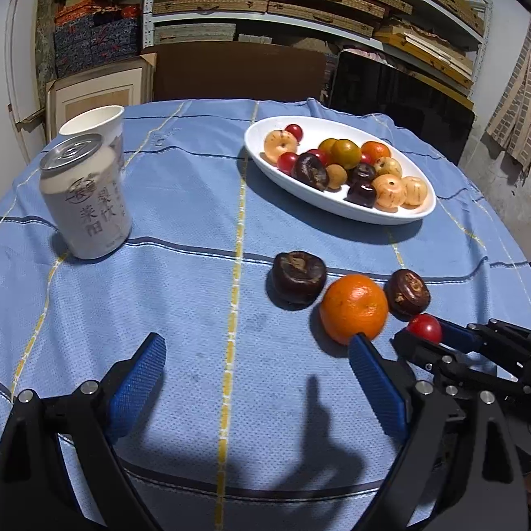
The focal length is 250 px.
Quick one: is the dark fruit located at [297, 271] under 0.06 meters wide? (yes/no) yes
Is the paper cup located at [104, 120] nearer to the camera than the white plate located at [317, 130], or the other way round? the paper cup
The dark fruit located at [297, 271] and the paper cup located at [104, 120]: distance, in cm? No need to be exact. 24 centimeters
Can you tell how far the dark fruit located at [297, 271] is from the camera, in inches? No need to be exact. 7 inches
